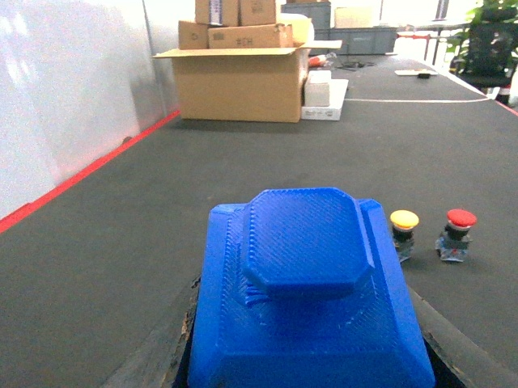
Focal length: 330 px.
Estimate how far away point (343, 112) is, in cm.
128.0
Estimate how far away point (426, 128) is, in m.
1.089
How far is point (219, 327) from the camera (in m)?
0.065
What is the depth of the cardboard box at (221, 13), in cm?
109.7
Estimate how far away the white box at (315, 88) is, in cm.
116.2
